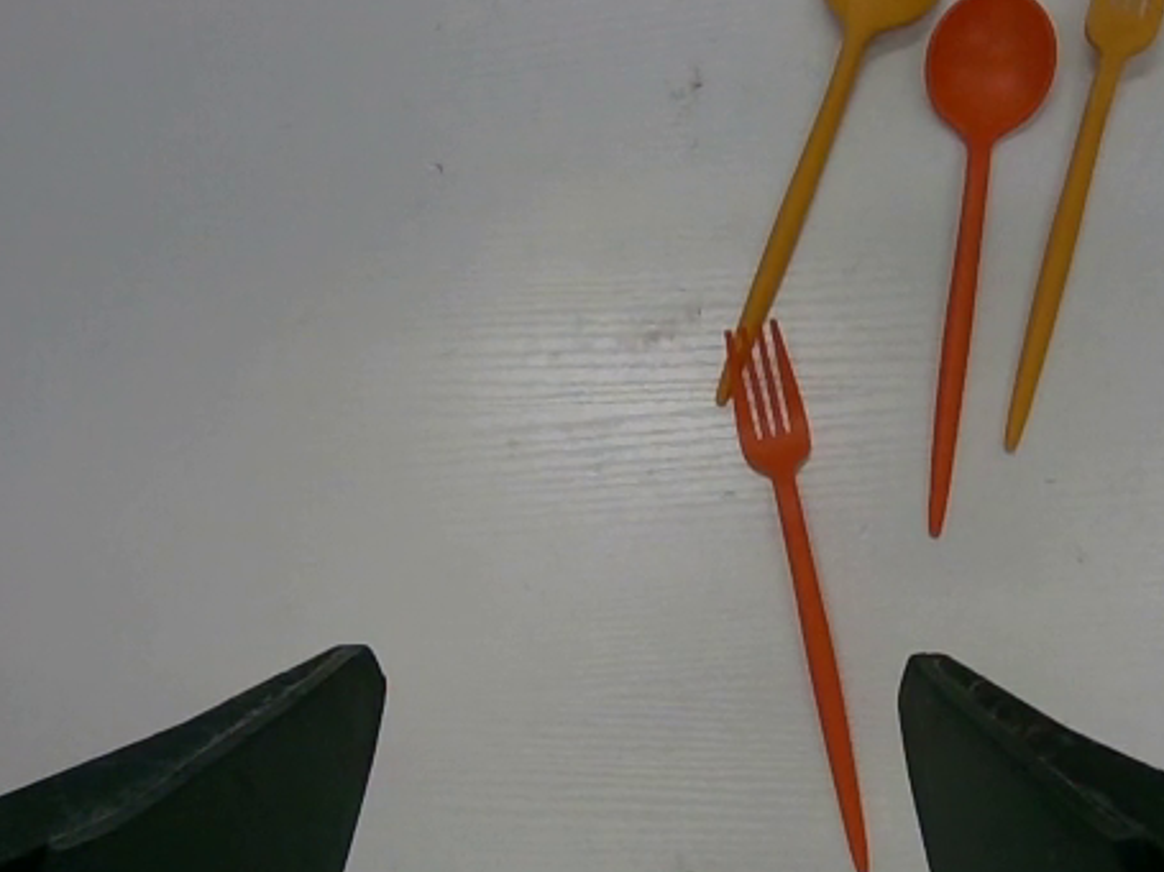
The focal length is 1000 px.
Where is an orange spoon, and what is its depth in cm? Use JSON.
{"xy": [988, 67], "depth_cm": 31.7}
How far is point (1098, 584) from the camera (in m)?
0.309
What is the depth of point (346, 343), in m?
0.351
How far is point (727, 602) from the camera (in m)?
0.324
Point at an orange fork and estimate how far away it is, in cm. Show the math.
Position in the image: (773, 428)
Edges: (753, 341), (869, 862)
Span in the image = √((869 - 753)² + (862 - 341)²) = 534 px
True span ≈ 17.0 cm
Depth = focal length · true span / span in the image = 1000 · 17.0 / 534 = 31.8 cm
